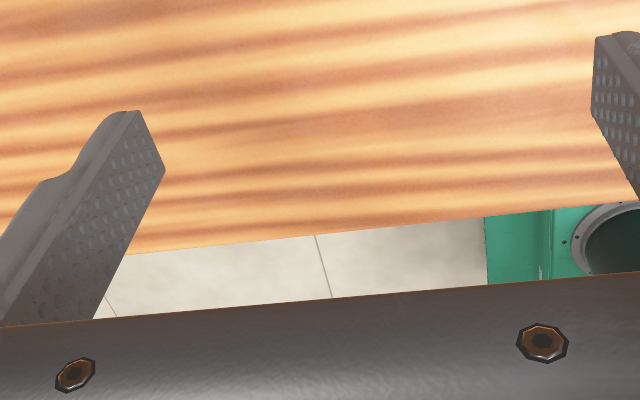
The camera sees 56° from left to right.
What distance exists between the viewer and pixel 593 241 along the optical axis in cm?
97.8

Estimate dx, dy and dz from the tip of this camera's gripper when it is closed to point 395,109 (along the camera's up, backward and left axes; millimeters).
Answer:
(28, -187, -33)

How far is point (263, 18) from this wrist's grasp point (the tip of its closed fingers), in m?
0.181

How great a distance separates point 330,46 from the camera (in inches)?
12.52

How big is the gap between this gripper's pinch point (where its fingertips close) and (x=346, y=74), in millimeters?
182

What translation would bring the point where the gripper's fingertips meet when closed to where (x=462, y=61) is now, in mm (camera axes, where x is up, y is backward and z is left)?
(51, -166, -66)

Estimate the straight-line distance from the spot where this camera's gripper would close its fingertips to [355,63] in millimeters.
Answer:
180

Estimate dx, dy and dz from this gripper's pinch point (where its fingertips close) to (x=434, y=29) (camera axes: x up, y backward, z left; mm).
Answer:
(65, -157, -50)

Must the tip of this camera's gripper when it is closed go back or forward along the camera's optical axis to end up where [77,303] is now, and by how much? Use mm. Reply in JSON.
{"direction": "back", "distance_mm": 31}

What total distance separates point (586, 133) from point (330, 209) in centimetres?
15.8

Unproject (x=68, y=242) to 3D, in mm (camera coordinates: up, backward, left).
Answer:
(-8, -119, 50)

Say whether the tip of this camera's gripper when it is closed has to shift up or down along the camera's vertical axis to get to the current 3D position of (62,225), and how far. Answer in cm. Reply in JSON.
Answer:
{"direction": "down", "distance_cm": 2.8}

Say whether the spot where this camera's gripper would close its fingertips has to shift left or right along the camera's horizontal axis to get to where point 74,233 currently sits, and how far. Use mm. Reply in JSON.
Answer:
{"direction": "left", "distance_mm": 59}

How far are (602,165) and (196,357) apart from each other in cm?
33.7

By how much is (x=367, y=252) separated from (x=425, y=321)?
1.350 m

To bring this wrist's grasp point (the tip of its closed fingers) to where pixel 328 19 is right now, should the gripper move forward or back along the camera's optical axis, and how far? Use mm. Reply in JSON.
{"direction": "forward", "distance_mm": 158}

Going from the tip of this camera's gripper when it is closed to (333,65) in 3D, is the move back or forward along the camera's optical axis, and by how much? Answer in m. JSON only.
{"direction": "forward", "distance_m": 0.174}

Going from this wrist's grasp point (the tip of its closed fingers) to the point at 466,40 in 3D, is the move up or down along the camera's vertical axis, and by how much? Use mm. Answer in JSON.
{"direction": "up", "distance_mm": 60}

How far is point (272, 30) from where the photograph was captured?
0.315 metres

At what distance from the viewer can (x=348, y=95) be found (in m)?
0.335
